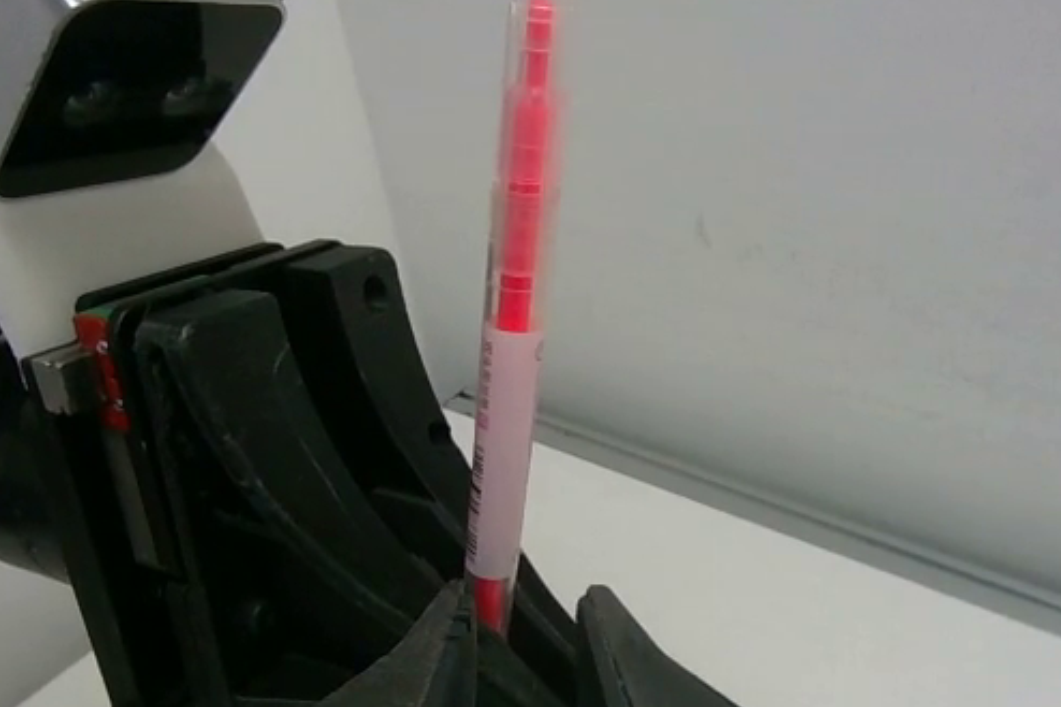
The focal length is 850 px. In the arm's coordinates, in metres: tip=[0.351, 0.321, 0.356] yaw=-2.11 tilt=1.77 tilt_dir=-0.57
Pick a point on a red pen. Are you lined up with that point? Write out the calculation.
Red pen: at (529, 155)
Going straight down, the gripper lands at: (540, 672)
Offset right in the image ≈ 0.012 m
Offset up in the image ≈ 0.014 m
Image right, in the arm's axes = (cos(yaw), sin(yaw)) = (cos(-2.11), sin(-2.11)) = (-0.513, -0.858)
Image up, in the arm's axes = (-sin(yaw), cos(yaw)) = (0.858, -0.513)
Move = offset right × image right + offset up × image up = 0.012 × (-0.513, -0.858) + 0.014 × (0.858, -0.513) = (0.006, -0.017) m
Goal = tip + move = (0.351, 0.321) + (0.006, -0.017) = (0.357, 0.304) m
Length of the move = √(0.006² + (-0.017)²) = 0.018 m
Lined up (within 0.02 m)? 0.018 < 0.02, so yes
